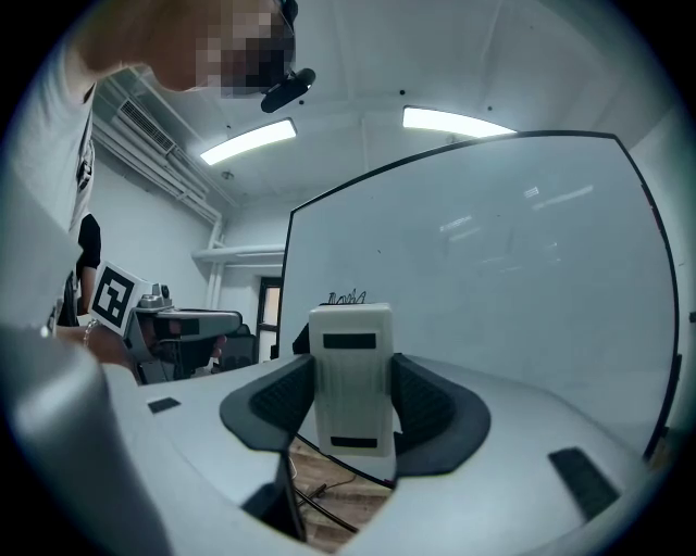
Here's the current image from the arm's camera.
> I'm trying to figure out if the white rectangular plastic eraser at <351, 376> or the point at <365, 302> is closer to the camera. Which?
white rectangular plastic eraser at <351, 376>
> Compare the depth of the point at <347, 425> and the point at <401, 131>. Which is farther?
point at <401, 131>
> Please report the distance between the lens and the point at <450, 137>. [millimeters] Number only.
1275
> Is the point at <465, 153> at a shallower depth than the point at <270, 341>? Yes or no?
yes
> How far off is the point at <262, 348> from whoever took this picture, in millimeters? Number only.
2475
